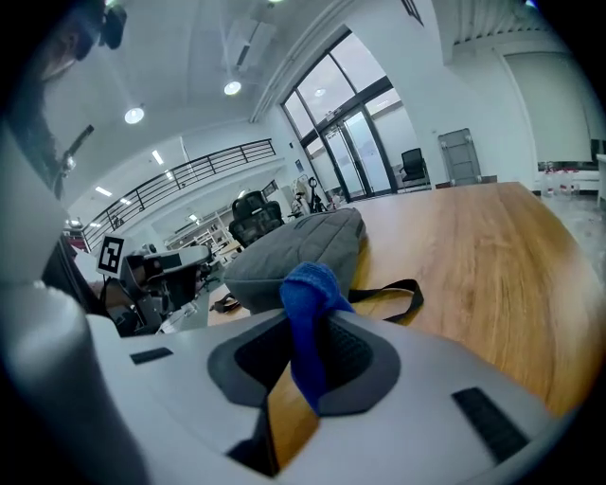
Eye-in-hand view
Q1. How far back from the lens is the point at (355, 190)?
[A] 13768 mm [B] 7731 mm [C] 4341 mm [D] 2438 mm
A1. [C] 4341 mm

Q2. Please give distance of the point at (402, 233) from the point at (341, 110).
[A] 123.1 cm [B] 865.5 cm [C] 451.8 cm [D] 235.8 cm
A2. [C] 451.8 cm

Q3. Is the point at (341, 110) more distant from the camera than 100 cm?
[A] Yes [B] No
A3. [A] Yes

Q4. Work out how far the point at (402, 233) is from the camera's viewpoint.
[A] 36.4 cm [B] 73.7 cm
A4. [A] 36.4 cm

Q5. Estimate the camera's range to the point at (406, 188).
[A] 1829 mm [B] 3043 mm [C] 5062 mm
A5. [B] 3043 mm

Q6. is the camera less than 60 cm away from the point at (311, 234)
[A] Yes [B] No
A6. [A] Yes

